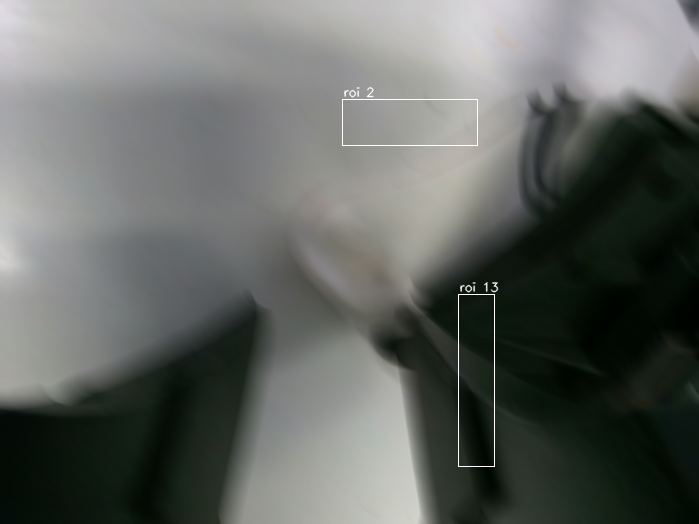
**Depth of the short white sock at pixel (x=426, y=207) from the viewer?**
178 millimeters

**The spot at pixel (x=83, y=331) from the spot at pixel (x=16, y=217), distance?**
36 millimeters

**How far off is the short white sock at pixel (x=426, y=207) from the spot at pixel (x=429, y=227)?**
9 millimeters

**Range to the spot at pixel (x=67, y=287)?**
118 millimeters

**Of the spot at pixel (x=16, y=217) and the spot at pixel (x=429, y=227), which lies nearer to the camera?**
the spot at pixel (x=16, y=217)

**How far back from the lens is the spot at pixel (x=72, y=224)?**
113 millimeters

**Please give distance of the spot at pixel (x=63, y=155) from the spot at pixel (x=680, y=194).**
158 millimeters

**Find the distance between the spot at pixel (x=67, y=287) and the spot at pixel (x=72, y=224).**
18 millimeters

